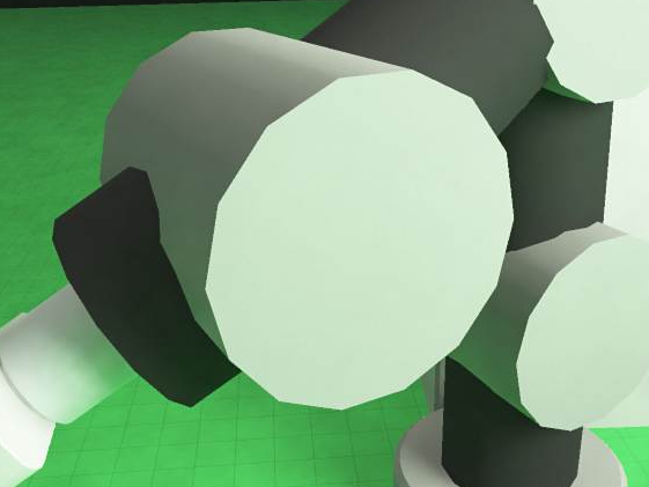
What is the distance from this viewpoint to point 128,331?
0.799 ft

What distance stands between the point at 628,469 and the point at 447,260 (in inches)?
13.81

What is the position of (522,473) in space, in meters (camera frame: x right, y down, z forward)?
(0.109, 0.127, 0.436)

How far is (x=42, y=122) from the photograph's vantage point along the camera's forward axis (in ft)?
4.885

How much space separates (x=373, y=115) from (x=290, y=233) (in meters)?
0.040

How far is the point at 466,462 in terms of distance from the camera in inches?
17.72

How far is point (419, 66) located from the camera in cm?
27.1

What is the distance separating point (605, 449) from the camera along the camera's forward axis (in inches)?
19.25

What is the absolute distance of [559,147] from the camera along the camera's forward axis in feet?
1.191

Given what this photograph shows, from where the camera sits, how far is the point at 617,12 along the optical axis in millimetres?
327

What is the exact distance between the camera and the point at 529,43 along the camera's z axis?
30.4 cm

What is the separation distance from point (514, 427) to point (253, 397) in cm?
24.8

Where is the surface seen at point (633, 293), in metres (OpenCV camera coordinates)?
(0.154, 0.025, 0.394)

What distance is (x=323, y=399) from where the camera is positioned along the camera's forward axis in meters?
0.244

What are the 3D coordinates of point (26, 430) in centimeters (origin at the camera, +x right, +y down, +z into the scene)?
(-9.6, 6.0, 25.7)
